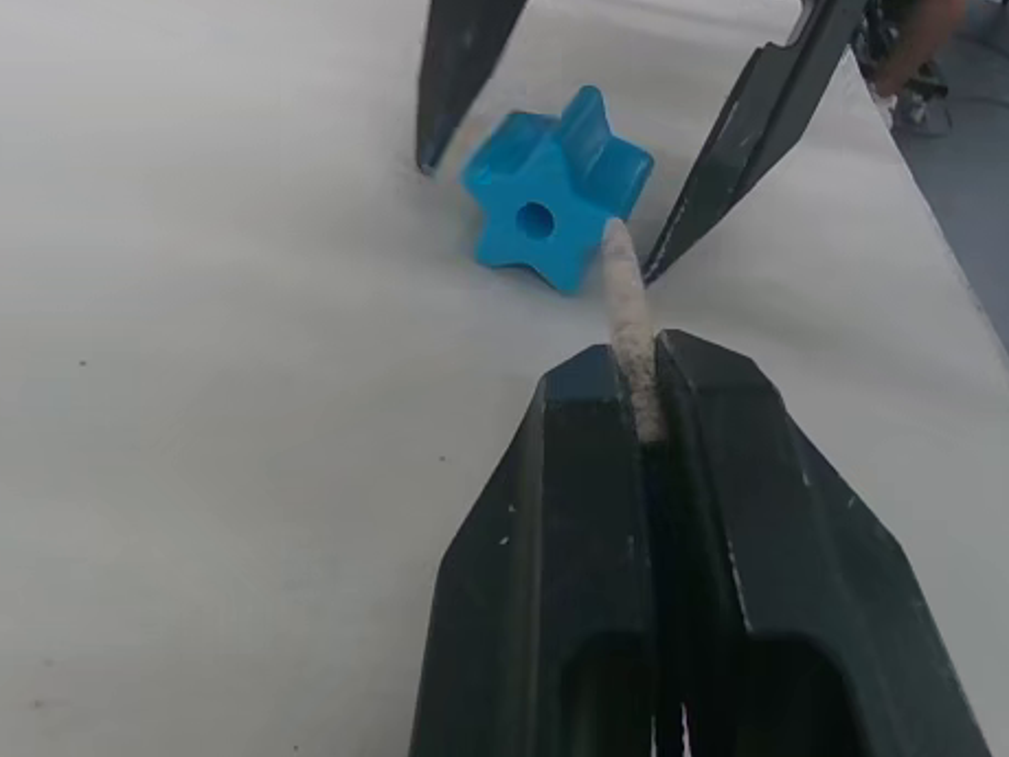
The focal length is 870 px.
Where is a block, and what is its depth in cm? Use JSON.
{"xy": [549, 185], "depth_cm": 15.4}
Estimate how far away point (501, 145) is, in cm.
16.3
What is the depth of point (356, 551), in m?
0.113
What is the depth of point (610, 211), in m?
0.155
